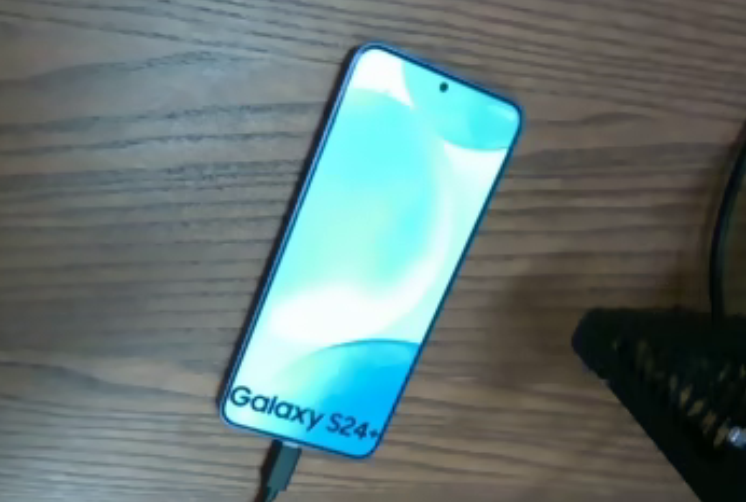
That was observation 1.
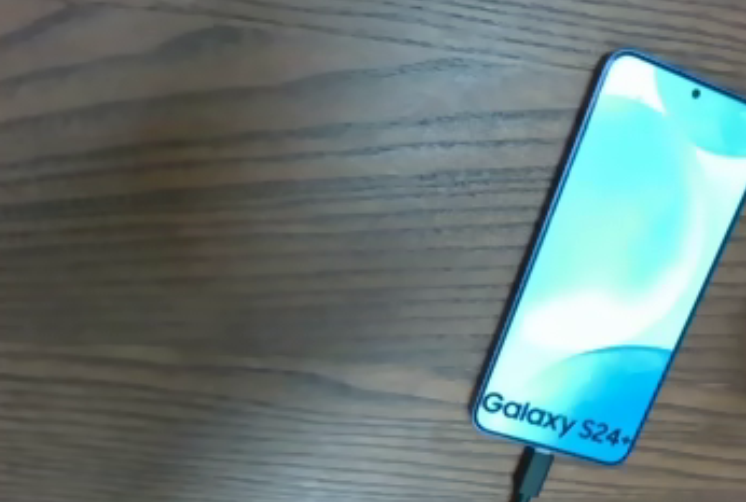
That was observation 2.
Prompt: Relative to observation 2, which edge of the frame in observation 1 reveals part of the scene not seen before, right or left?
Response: right

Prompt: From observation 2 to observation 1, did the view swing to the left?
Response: no

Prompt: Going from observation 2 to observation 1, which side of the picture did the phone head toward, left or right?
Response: left

